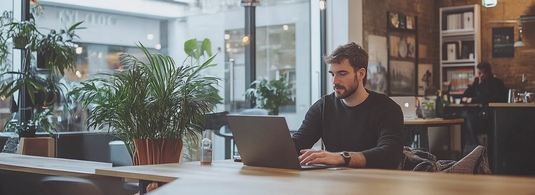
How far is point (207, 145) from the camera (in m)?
2.77
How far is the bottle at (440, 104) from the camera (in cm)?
745.7
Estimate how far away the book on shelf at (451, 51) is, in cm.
889.1
